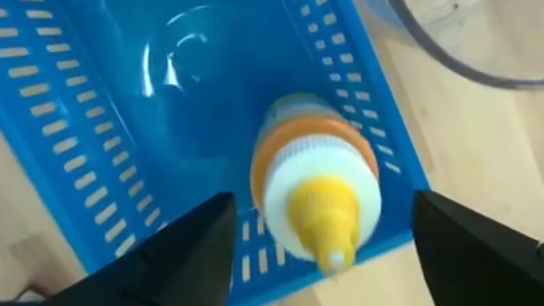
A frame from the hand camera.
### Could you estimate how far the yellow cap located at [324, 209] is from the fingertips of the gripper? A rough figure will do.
Around 2 centimetres

